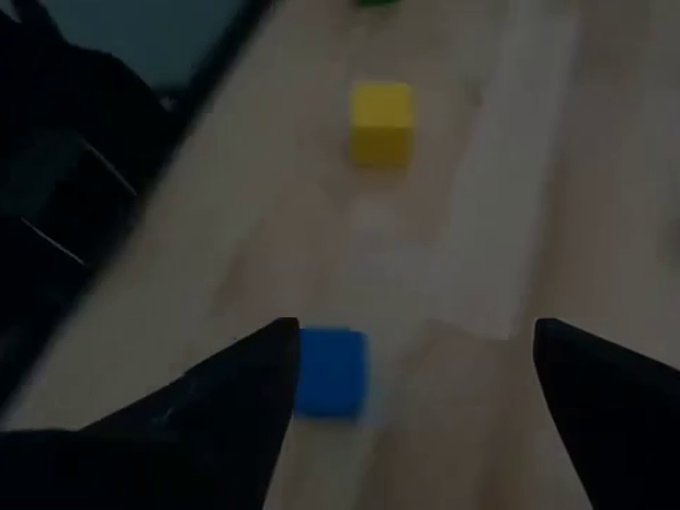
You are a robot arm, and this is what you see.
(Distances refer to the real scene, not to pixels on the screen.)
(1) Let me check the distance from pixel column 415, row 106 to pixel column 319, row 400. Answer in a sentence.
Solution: The distance is about 6.9 inches.
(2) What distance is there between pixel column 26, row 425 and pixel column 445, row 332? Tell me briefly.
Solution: Somewhere around 7.1 inches.
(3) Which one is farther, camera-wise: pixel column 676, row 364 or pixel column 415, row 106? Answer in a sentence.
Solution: Pixel column 415, row 106 sits farther back.
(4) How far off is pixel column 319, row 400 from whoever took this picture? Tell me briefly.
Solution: Around 6.6 inches.
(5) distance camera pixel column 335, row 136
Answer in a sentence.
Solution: Pixel column 335, row 136 sits about 10.1 inches away.
